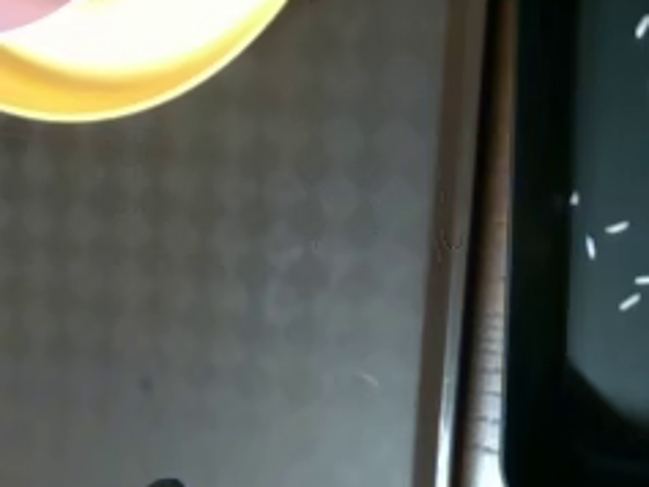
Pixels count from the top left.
Query: From this vantage point, how far off is point <9, 370> (cm)? Tell me briefly.
Result: Roughly 32.7 cm from the viewpoint.
Query: How much distance separates the camera from point <198, 466> (cm)? Tell me briefly.
Result: The depth is 30.3 cm.
Query: From where the camera is, is point <507, 64> the more distant one compared to point <42, 466>?
Result: no
Query: How far from point <9, 370> is point <42, 466> (cm)? Tell me briefly.
Result: Best guess: 3.5 cm.
Query: Does point <620, 277> lie beyond 13 cm of the camera?
Result: yes
Query: What depth does the camera see point <395, 285> at (cm)? Tell me briefly.
Result: 26.5 cm.
Query: What's the z-distance of point <595, 151> from the camera (cm)? Tell me briefly.
Result: About 23.7 cm from the camera.
